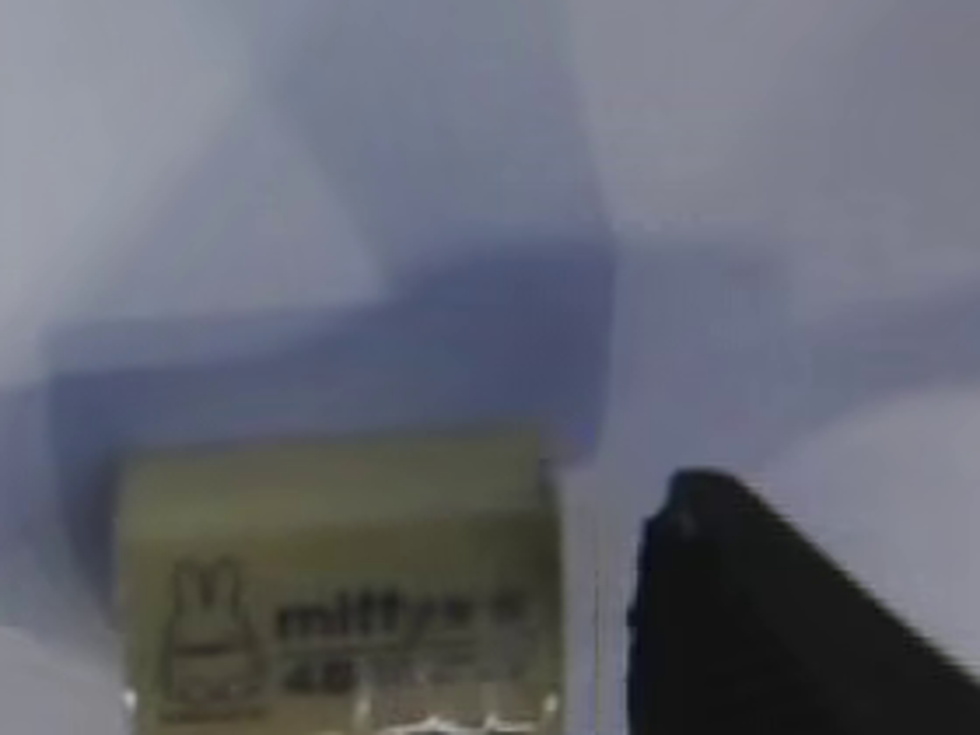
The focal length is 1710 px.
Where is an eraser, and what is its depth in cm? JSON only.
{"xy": [341, 645], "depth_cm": 12.3}
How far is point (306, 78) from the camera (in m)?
0.120
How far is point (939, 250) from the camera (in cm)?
12.4
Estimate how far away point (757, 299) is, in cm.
12.6
